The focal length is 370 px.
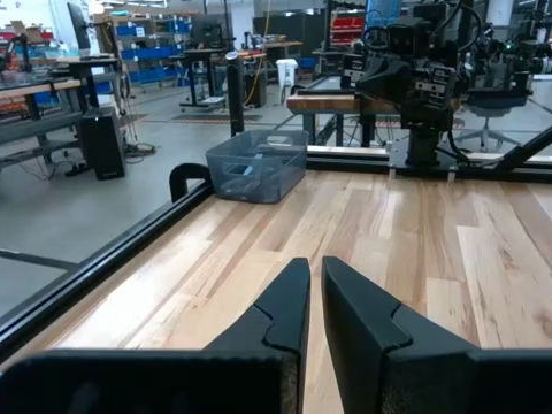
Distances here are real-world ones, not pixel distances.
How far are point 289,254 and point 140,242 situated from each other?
0.205 metres

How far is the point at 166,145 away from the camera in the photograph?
4.524 metres

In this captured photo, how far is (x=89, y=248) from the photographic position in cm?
236.3

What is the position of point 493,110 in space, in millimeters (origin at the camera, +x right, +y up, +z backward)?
(1223, 538, -2054)

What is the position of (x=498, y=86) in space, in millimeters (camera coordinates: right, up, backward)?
(1101, 594, -1809)

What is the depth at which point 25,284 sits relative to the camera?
2030mm

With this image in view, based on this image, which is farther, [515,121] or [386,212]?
[515,121]

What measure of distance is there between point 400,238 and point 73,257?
2282mm

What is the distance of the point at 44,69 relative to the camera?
373.0cm

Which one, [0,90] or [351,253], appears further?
[0,90]

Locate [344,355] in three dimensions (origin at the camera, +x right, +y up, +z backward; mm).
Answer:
(15, -32, -80)

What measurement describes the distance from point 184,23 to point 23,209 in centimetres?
389.1

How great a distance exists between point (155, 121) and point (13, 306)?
4.083 meters

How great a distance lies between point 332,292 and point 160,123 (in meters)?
5.768

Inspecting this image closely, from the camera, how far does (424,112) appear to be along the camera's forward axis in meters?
0.659

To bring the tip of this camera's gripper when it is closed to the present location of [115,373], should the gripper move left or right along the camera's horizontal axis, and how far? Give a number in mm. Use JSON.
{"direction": "left", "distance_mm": 27}

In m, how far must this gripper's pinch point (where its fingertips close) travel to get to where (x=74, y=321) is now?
0.365

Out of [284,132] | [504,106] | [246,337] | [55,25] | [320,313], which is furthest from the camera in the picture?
[55,25]

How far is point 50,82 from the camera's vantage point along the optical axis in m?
3.371

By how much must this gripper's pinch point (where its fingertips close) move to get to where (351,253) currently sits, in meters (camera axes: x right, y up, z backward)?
(0.084, -0.040, -0.366)

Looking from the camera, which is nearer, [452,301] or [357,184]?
[452,301]

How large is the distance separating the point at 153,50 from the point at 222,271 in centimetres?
584.9

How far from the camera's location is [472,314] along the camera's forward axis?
35.9 cm

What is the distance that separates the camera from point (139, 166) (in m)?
3.912

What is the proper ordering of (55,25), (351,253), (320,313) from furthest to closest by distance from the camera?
(55,25) → (351,253) → (320,313)

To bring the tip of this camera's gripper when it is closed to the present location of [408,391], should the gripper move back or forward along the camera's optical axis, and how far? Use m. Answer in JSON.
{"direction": "back", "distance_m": 0.058}

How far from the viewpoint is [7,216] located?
9.495 feet
